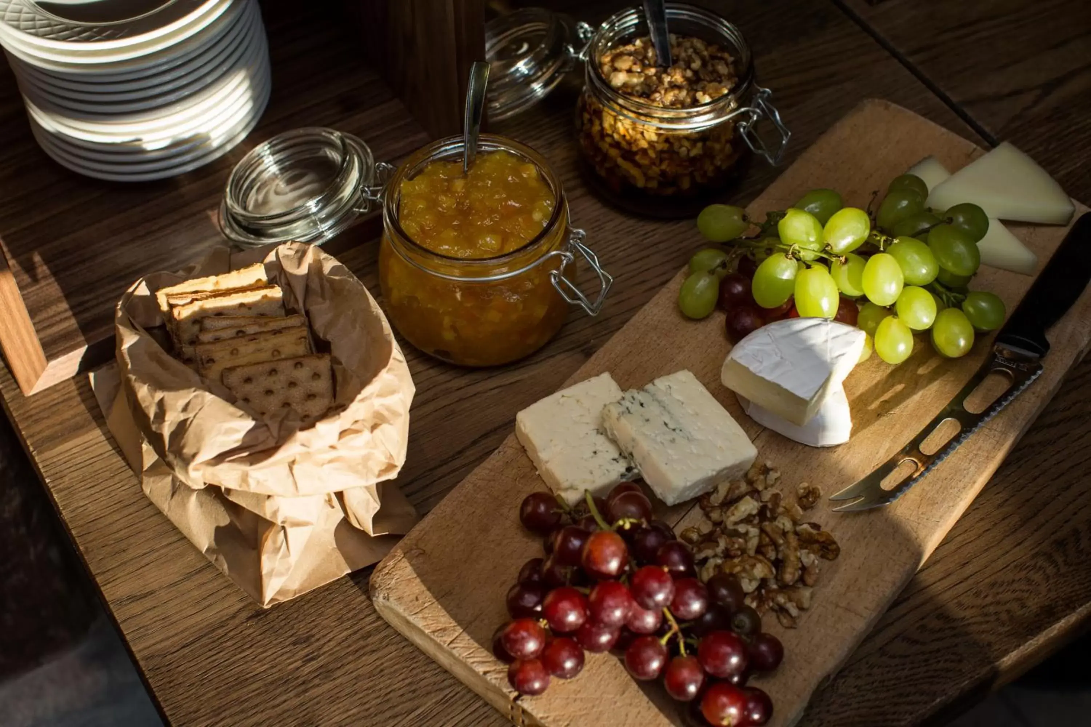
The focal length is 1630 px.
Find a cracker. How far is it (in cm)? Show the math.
Location: (251, 350)
Endpoints: (198, 361), (309, 338)
Apparent size = sqrt((309 - 198)^2 + (361 - 338)^2) = 113 px
Physical size ≈ 6.3 cm
Distance = focal length * physical size / apparent size = 1630 * 6.3 / 113 = 90.9 cm
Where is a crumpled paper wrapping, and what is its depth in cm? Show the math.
Location: (268, 461)
Endpoints: (160, 275), (357, 566)
Apparent size = sqrt((357 - 160)^2 + (566 - 275)^2) = 351 px
Physical size ≈ 19.3 cm
Distance = focal length * physical size / apparent size = 1630 * 19.3 / 351 = 89.6 cm
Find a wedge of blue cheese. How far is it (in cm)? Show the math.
Location: (679, 437)
Endpoints: (615, 401), (744, 474)
Apparent size = sqrt((744 - 615)^2 + (474 - 401)^2) = 148 px
Physical size ≈ 8.3 cm
Distance = focal length * physical size / apparent size = 1630 * 8.3 / 148 = 91.4 cm
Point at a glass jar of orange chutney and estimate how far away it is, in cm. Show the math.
Location: (479, 252)
Endpoints: (442, 141), (516, 359)
Apparent size = sqrt((516 - 442)^2 + (359 - 141)^2) = 230 px
Physical size ≈ 13.6 cm
Distance = focal length * physical size / apparent size = 1630 * 13.6 / 230 = 96.4 cm
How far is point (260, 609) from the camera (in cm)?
91.9
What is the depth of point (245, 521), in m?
0.913
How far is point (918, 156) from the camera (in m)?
1.071
